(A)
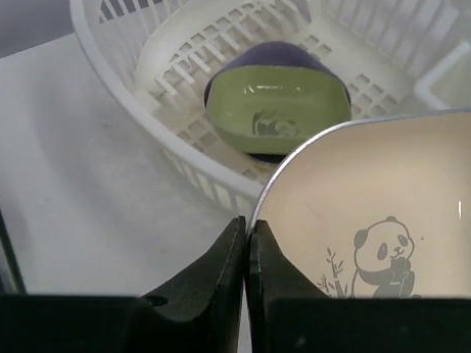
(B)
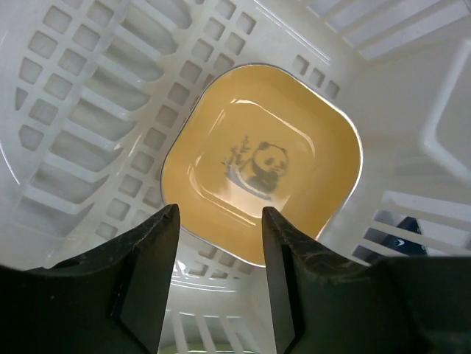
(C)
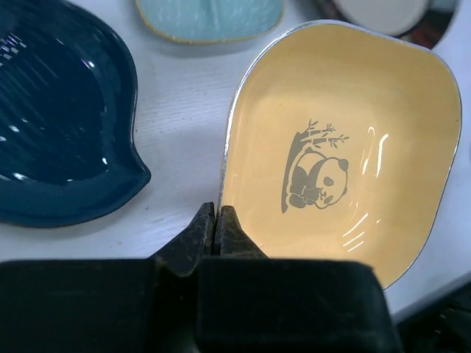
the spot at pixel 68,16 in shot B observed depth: 214 mm.
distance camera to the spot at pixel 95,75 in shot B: 222 mm.
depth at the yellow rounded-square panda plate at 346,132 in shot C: 177 mm.
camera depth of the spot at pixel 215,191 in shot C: 291 mm.
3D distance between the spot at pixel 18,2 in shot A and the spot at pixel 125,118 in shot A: 214 mm.
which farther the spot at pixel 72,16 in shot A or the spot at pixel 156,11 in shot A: The spot at pixel 156,11 in shot A.
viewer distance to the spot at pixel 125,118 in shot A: 485 mm.
